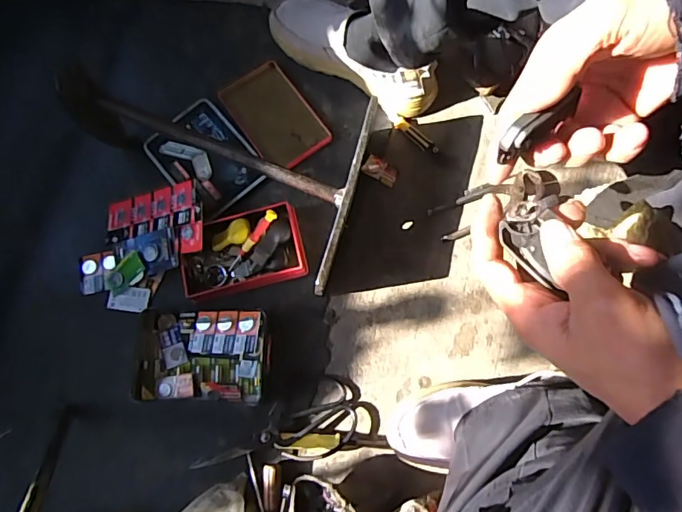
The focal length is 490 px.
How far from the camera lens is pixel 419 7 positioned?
479 mm

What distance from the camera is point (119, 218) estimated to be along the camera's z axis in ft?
2.163

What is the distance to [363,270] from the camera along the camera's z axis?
25.47 inches

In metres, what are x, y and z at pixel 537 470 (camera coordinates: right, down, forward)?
(0.150, 0.164, 0.371)

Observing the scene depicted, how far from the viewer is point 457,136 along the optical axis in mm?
678

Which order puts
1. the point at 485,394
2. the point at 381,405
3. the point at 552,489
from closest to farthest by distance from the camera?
the point at 552,489 → the point at 485,394 → the point at 381,405

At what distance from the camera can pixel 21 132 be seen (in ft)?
2.271

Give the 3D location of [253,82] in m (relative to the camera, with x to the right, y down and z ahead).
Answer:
(-0.123, -0.247, 0.706)

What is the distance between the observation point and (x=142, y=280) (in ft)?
2.077

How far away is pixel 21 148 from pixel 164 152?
0.200 m

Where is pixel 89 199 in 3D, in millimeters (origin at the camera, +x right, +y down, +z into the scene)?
(-343, -78, 687)

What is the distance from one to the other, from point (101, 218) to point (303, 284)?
0.292 metres

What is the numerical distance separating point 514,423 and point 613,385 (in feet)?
0.854

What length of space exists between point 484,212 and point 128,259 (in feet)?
1.611

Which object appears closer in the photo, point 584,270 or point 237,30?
point 584,270

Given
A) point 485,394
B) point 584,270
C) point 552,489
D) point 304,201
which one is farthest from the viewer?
point 304,201

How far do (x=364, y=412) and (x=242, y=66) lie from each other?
51.1 cm

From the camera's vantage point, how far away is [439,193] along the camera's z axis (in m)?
0.659

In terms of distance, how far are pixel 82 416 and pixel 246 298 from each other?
0.798 feet

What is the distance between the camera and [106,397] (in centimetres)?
62.0

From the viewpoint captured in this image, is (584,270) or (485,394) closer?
(584,270)

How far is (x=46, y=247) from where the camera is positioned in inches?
27.06

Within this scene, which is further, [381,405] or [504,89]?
[504,89]
